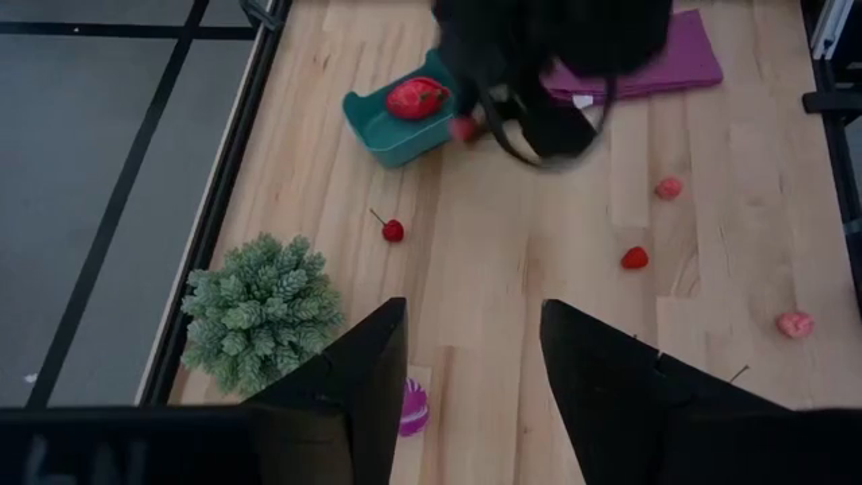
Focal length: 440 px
If the camera wanted to lean toward the spiky green ball, which way would it lean, left or right?
[a] right
[b] left
[b]

If we cropped this photo down to only its left half, would the spiky green ball still be in it?
[a] no
[b] yes
[b]

Would the spiky green ball have a smaller row number than the stemmed cherry located at (392, 231) in an image array where row 0 is the top?
[a] no
[b] yes
[a]

Sliding a ruler held flat across the picture from its bottom edge upward, which of the stemmed cherry located at (392, 231) or the spiky green ball does the ruler reach first?
[a] the spiky green ball
[b] the stemmed cherry
[a]

